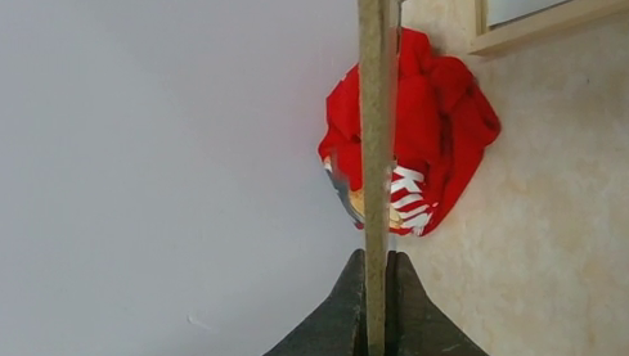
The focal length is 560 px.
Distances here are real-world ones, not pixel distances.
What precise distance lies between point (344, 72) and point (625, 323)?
0.453 m

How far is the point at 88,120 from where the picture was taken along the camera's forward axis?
615 millimetres

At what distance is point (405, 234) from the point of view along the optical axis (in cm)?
63.4

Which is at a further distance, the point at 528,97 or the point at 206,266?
the point at 206,266

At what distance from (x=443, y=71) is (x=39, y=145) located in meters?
0.416

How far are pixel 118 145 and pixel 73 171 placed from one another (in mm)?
51

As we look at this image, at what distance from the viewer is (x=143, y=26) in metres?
0.635

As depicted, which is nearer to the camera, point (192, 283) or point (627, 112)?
point (627, 112)

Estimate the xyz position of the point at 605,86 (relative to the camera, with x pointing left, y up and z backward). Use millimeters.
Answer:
(-231, 73, -419)

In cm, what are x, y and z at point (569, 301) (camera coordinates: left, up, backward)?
(-22.0, -10.7, -45.3)

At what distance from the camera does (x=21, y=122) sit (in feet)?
1.933

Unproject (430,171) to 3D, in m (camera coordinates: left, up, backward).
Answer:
(-0.124, 0.007, -0.582)

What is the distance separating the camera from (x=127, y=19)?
2.065ft

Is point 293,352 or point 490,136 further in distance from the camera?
point 490,136

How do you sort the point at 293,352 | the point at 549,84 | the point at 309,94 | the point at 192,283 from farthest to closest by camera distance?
1. the point at 309,94
2. the point at 192,283
3. the point at 549,84
4. the point at 293,352

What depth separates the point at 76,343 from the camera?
611mm

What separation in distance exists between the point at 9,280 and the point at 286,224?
29.4 cm

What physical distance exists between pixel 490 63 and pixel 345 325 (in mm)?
500

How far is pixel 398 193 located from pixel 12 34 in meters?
0.413

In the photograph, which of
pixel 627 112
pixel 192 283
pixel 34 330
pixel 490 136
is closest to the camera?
pixel 627 112

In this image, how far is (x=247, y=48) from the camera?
679mm

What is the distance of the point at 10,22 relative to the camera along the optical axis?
0.585 m

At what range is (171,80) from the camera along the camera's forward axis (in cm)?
64.8
